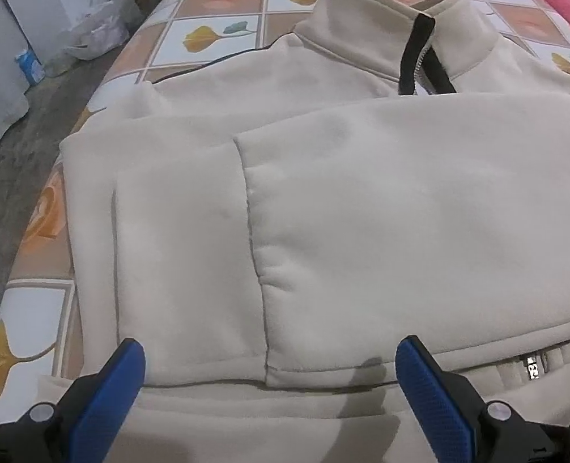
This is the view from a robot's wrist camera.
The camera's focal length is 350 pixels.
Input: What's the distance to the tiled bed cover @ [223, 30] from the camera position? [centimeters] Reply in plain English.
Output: From where the picture was taken, the tiled bed cover @ [223, 30] is about 29.7 centimeters away.
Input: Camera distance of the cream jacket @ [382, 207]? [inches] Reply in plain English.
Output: The z-distance from the camera to the cream jacket @ [382, 207] is 6.3 inches.
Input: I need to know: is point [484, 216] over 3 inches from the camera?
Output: yes
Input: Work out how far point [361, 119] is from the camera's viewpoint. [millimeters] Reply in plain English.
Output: Point [361, 119] is at a depth of 186 millimeters.
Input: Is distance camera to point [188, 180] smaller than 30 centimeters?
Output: yes
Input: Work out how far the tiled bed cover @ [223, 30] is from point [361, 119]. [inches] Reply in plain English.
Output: Measured in 3D, the distance from the tiled bed cover @ [223, 30] to point [361, 119] is 8.0 inches.
